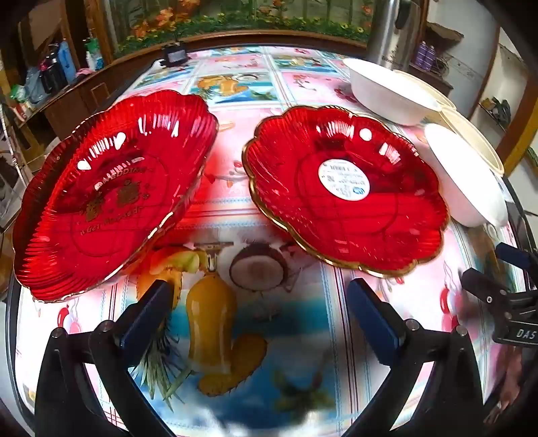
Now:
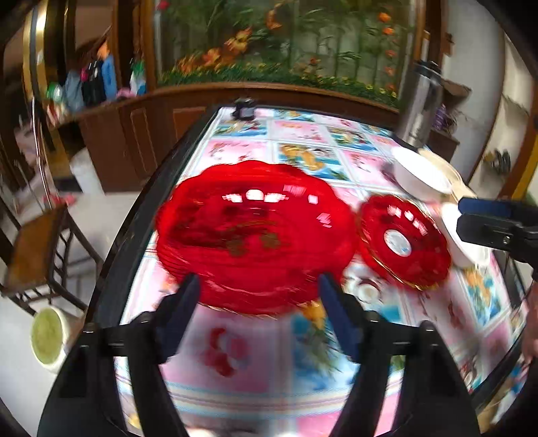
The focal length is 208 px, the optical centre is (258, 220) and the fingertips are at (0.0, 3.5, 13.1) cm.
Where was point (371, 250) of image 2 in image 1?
[260, 195]
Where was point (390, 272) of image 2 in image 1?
[294, 236]
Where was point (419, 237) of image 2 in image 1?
[389, 169]
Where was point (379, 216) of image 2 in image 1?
[311, 137]
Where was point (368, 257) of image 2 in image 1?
[258, 207]
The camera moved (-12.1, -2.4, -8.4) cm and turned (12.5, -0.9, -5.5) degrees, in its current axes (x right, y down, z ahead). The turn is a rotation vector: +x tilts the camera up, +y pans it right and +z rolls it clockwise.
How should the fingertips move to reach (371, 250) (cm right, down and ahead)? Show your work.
Same point in image 1: (260, 195)
Lens distortion: too large to triangulate
Estimated depth ≈ 20.9 cm
Right of the camera ≈ 12.7 cm
Down from the camera ≈ 3.4 cm
From the fingertips = (right, down, depth) - fingertips = (12.7, 3.4, 20.9) - (0.0, 3.5, 13.1) = (12.7, -0.1, 7.8) cm
If I closed now, would that point be between the fingertips? no
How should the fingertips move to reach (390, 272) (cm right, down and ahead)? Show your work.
Same point in image 1: (294, 236)
Lens distortion: too large to triangulate
Estimated depth ≈ 19.0 cm
Right of the camera ≈ 14.5 cm
Down from the camera ≈ 5.7 cm
From the fingertips = (right, down, depth) - fingertips = (14.5, 5.7, 19.0) - (0.0, 3.5, 13.1) = (14.5, 2.2, 5.9) cm
If I closed now, would that point be between the fingertips? no
